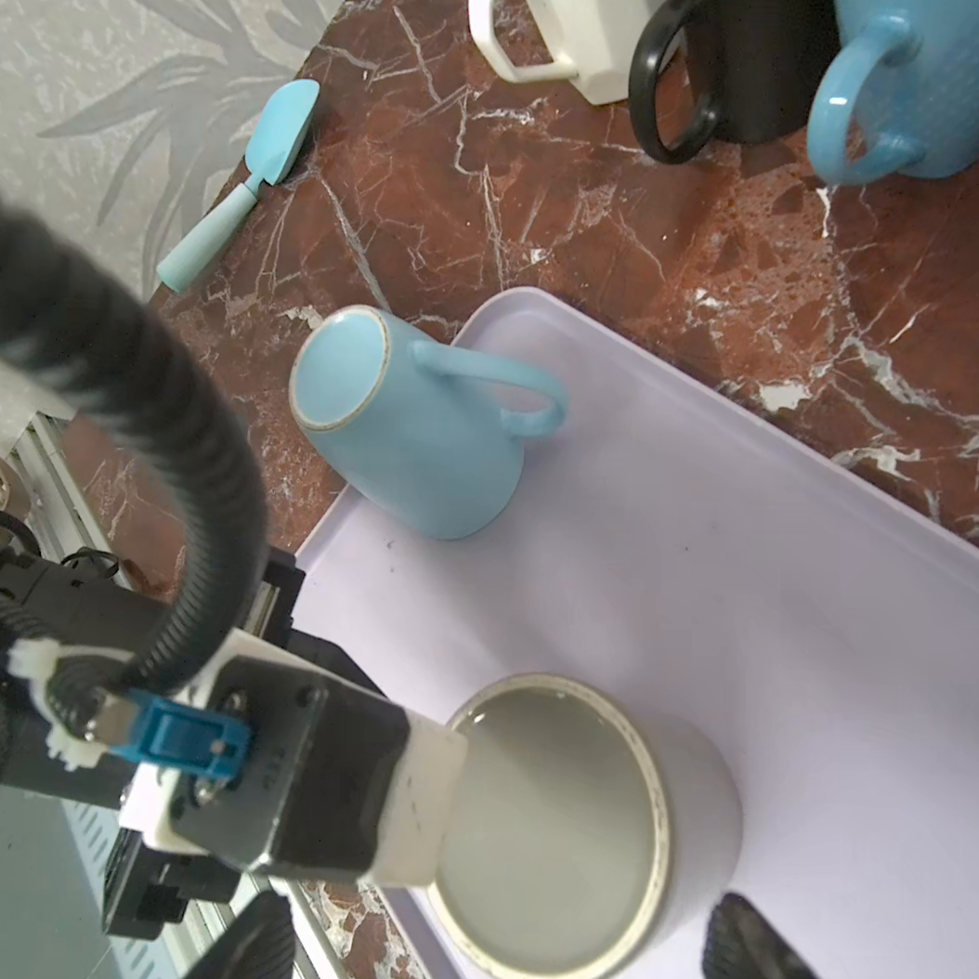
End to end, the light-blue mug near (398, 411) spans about 12.0 centimeters.
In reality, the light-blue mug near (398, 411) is 7.7 centimeters wide.
